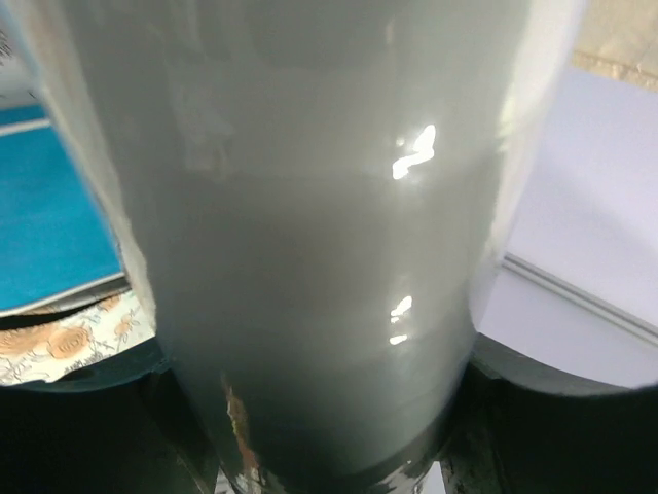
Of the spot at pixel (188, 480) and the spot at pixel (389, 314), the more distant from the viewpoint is the spot at pixel (188, 480).
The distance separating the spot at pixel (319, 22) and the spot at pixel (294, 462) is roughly 7.3 cm.
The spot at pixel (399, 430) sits 7.6 cm from the camera.
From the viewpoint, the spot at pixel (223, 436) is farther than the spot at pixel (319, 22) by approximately 3.9 cm.
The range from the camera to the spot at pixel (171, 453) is 8.3 cm.
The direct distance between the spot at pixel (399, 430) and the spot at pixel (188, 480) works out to 5.3 cm.
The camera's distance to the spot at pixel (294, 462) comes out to 7.5 cm.
